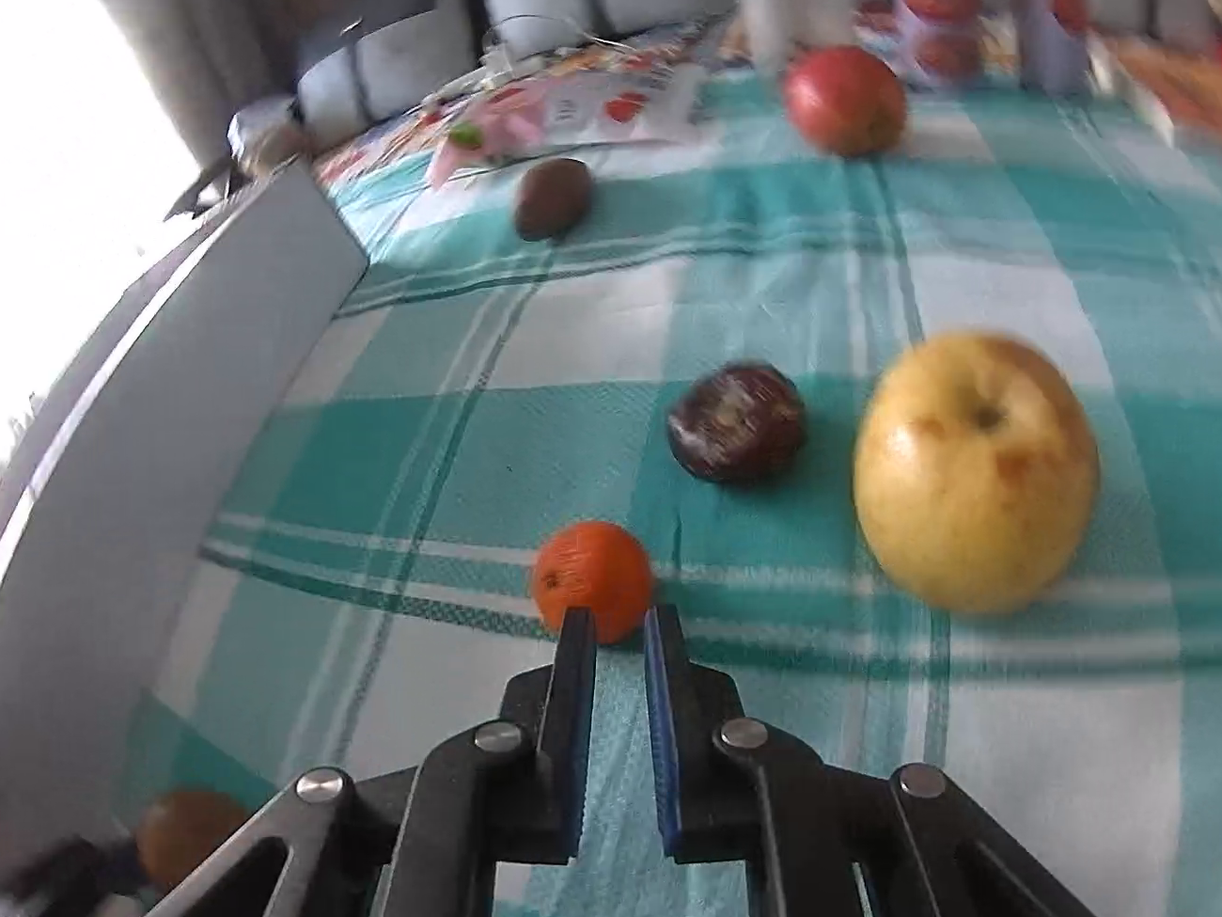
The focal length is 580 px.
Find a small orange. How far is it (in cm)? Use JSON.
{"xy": [593, 577], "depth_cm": 14.2}
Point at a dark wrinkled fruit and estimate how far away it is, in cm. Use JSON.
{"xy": [736, 434], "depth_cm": 15.6}
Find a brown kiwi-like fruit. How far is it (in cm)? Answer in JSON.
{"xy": [553, 198], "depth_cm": 28.4}
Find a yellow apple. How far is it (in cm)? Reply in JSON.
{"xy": [976, 469], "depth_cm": 10.2}
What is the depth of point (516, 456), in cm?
21.0
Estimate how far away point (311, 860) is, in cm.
4.8
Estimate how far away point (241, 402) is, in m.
0.282
